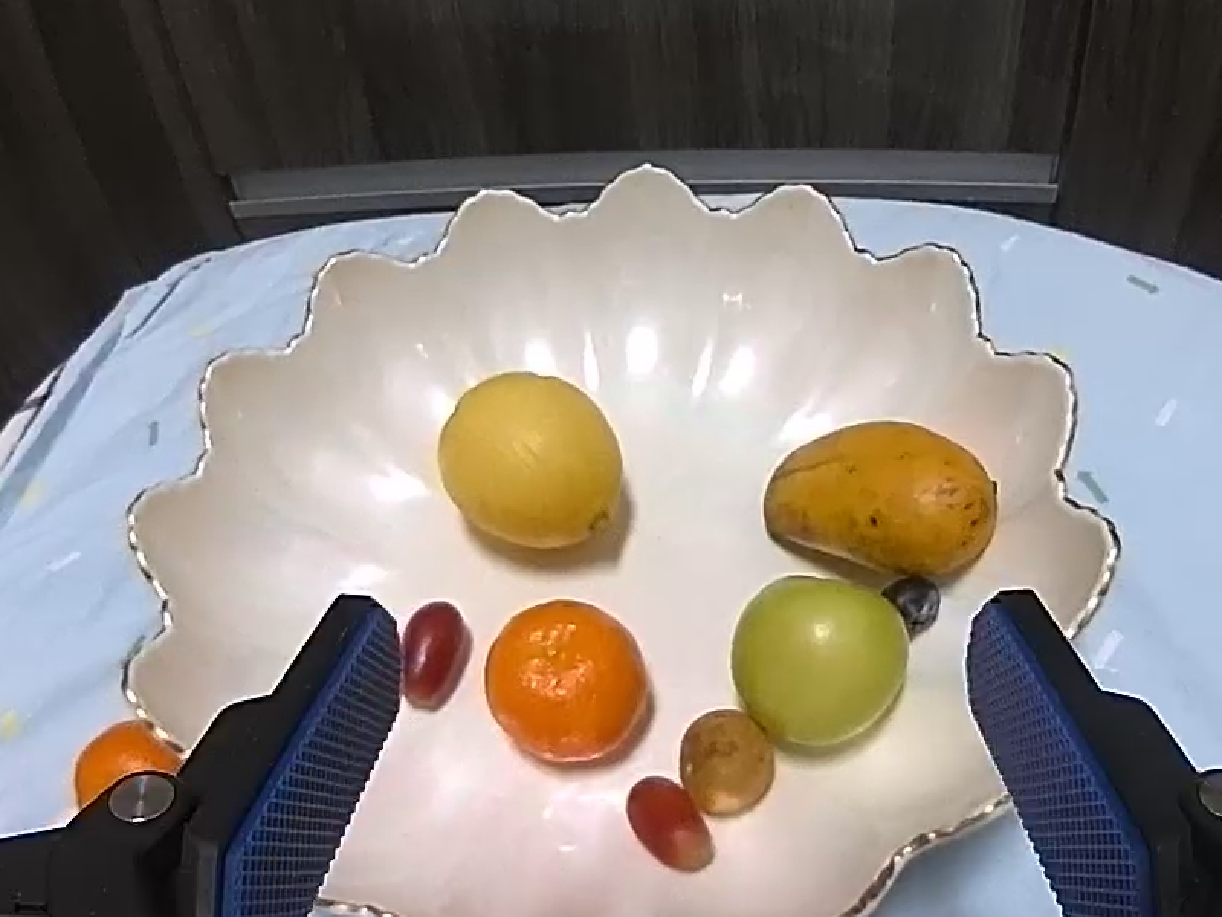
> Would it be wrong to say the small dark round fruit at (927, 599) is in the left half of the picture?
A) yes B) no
A)
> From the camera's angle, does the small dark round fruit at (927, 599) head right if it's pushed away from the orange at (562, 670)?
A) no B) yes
B)
